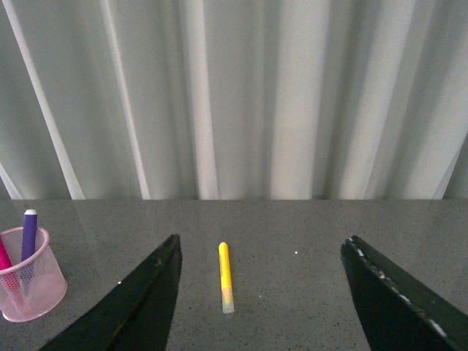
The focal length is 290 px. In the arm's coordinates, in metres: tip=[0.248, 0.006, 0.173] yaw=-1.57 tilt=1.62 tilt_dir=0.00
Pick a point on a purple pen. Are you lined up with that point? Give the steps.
Purple pen: pixel (30, 224)
Going straight down, the gripper lands: below the picture
Error right in the picture ≈ -0.291 m
Error up in the picture ≈ 0.243 m
Picture right, in the arm's axes = (cos(yaw), sin(yaw)) = (cos(-1.57), sin(-1.57)) = (0.001, -1.000)
Picture up, in the arm's axes = (-sin(yaw), cos(yaw)) = (1.000, 0.001)
Move = error right × picture right + error up × picture up = -0.291 × (0.001, -1.000) + 0.243 × (1.000, 0.001) = (0.243, 0.291) m
Target = tip + move = (0.248, 0.006) + (0.243, 0.291) = (0.491, 0.297) m
Length of the move = √(0.243² + 0.291²) = 0.379 m
Lined up (within 0.02 m)? 0.379 ≥ 0.02, so no
